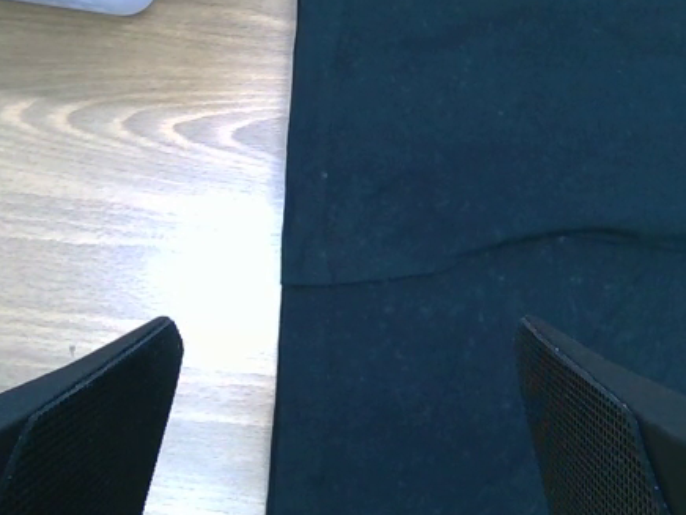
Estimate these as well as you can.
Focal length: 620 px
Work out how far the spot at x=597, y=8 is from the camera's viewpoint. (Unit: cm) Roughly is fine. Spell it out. twenty-nine centimetres
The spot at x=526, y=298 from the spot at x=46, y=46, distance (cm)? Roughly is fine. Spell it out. twenty-five centimetres
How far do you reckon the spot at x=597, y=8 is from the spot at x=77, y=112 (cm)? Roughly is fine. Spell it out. twenty-five centimetres
